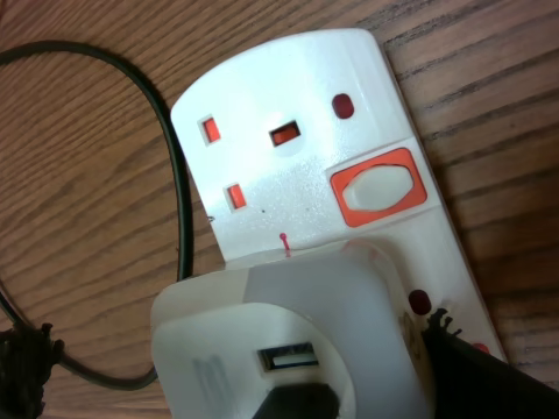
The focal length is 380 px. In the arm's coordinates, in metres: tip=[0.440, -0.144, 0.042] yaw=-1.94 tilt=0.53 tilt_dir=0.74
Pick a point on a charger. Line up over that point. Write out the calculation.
Charger: at (315, 300)
Going straight down, the gripper lands at: (233, 346)
Gap right in the picture ~ 0.021 m
Gap up in the picture ~ 0.020 m
Picture right, in the arm's axes = (cos(yaw), sin(yaw)) = (cos(-1.94), sin(-1.94)) = (-0.361, -0.933)
Picture up, in the arm's axes = (-sin(yaw), cos(yaw)) = (0.933, -0.361)
Move = gap right * picture right + gap up * picture up = 0.021 * (-0.361, -0.933) + 0.020 * (0.933, -0.361) = (0.011, -0.027) m
New position = tip + move = (0.440, -0.144) + (0.011, -0.027) = (0.451, -0.171) m
Length of the move = sqrt(0.011**2 + (-0.027)**2) = 0.029 m
Lined up to begin with (within 0.02 m)? 0.029 >= 0.02, so no
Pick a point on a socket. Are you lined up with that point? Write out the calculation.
Socket: at (308, 80)
Going straight down, the gripper lands at: (233, 346)
Gap right in the picture ~ 0.008 m
Gap up in the picture ~ 0.066 m
Picture right, in the arm's axes = (cos(yaw), sin(yaw)) = (cos(-1.94), sin(-1.94)) = (-0.361, -0.933)
Picture up, in the arm's axes = (-sin(yaw), cos(yaw)) = (0.933, -0.361)
Move = gap right * picture right + gap up * picture up = 0.008 * (-0.361, -0.933) + 0.066 * (0.933, -0.361) = (0.059, -0.031) m
New position = tip + move = (0.440, -0.144) + (0.059, -0.031) = (0.499, -0.175) m
Length of the move = sqrt(0.059**2 + (-0.031)**2) = 0.067 m
Lined up (within 0.02 m)? 0.067 >= 0.02, so no
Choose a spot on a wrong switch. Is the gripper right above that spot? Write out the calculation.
Wrong switch: at (375, 191)
Going straight down, the gripper lands at: (233, 346)
Gap right in the picture ~ 0.027 m
Gap up in the picture ~ 0.038 m
Picture right, in the arm's axes = (cos(yaw), sin(yaw)) = (cos(-1.94), sin(-1.94)) = (-0.361, -0.933)
Picture up, in the arm's axes = (-sin(yaw), cos(yaw)) = (0.933, -0.361)
Move = gap right * picture right + gap up * picture up = 0.027 * (-0.361, -0.933) + 0.038 * (0.933, -0.361) = (0.026, -0.039) m
New position = tip + move = (0.440, -0.144) + (0.026, -0.039) = (0.466, -0.183) m
Length of the move = sqrt(0.026**2 + (-0.039)**2) = 0.047 m
Lined up (within 0.02 m)? 0.047 >= 0.02, so no
